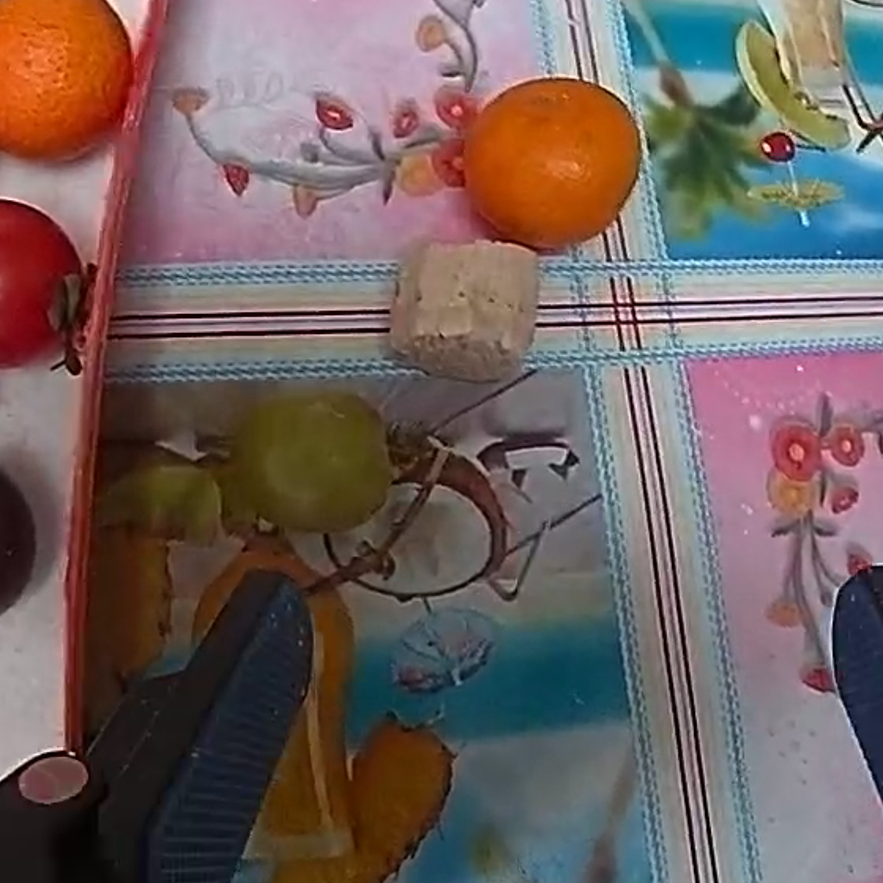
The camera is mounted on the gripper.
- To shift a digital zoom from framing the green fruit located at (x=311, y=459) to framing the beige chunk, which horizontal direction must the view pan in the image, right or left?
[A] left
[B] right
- [B]
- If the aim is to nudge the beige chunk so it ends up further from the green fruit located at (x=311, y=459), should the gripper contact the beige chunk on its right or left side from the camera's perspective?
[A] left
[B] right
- [A]
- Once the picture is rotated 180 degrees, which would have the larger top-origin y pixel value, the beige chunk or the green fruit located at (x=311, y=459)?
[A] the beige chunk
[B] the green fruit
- [A]
